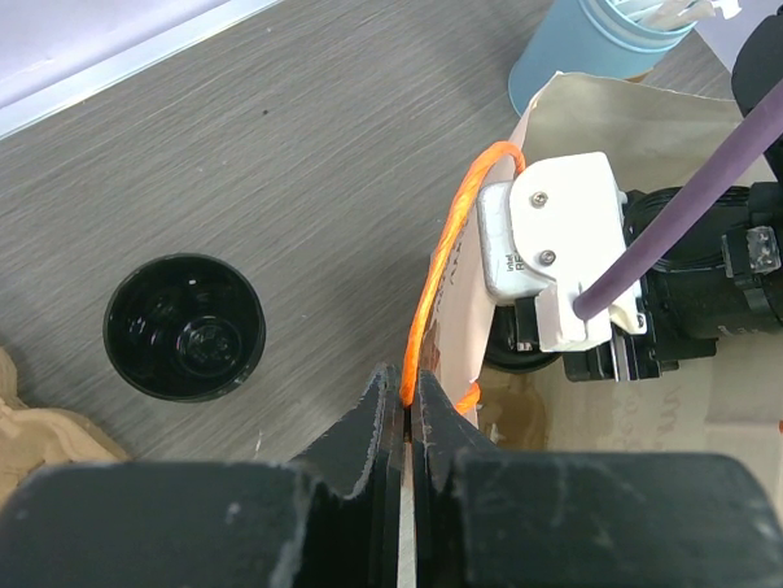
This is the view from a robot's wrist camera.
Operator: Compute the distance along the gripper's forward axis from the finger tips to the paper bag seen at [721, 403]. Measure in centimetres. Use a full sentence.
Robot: The approach depth from the fingertips to the paper bag seen at [721, 403] is about 4.0 centimetres.
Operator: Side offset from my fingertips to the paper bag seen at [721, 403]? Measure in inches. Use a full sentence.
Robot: The lateral shift required before the jaws line up with the paper bag seen at [721, 403] is 6.0 inches to the right.
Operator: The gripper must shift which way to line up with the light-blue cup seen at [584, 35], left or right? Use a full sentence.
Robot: Relative to my fingers, the light-blue cup seen at [584, 35] is on my right.
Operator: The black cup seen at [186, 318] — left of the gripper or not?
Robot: Yes.
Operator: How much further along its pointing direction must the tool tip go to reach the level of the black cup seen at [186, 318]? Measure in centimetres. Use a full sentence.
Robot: For the fingertips to be even with the black cup seen at [186, 318], the arm must advance 15.7 centimetres.
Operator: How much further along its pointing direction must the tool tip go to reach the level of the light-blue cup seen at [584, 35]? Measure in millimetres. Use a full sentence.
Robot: Along where the gripper points, the separation between its tips and the light-blue cup seen at [584, 35] is 356 millimetres.
